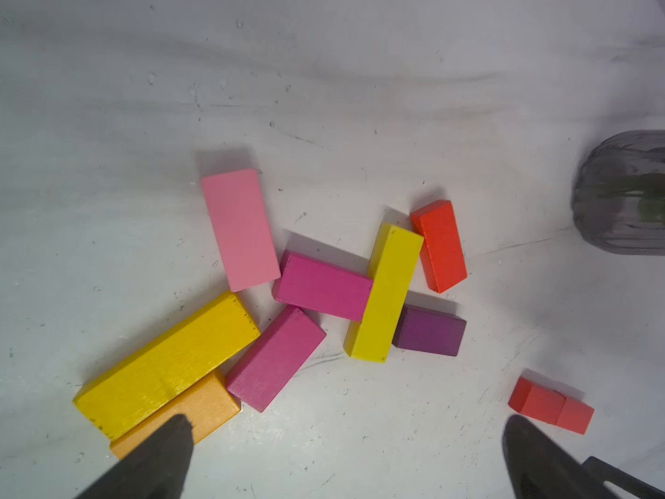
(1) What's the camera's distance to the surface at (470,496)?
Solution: 0.293 m
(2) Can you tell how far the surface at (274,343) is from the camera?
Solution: 0.188 m
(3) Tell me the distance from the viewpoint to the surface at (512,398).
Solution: 0.291 m
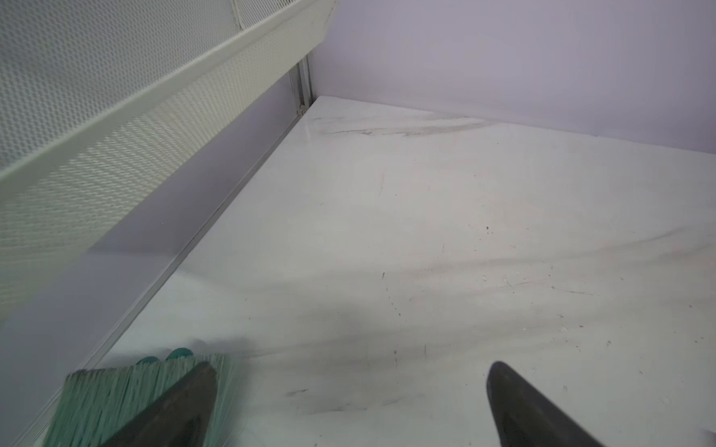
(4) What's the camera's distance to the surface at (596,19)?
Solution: 0.344 m
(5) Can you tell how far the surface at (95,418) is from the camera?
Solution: 0.166 m
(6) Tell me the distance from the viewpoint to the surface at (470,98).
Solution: 0.447 m
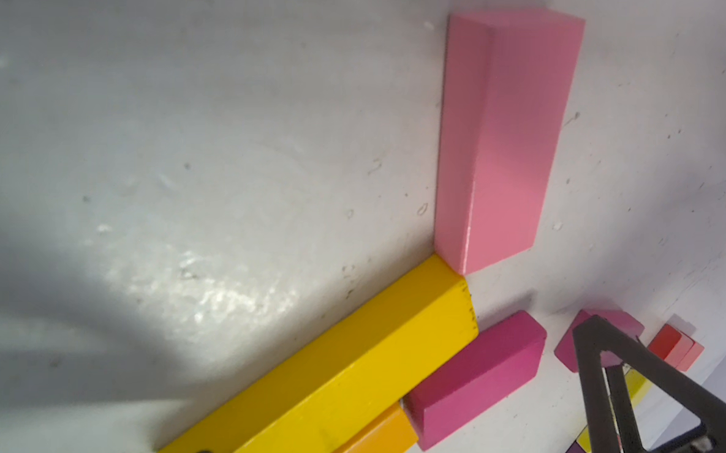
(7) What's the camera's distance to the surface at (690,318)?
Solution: 0.318 m
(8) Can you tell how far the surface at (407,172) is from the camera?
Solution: 0.103 m
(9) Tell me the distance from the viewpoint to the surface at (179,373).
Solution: 0.104 m
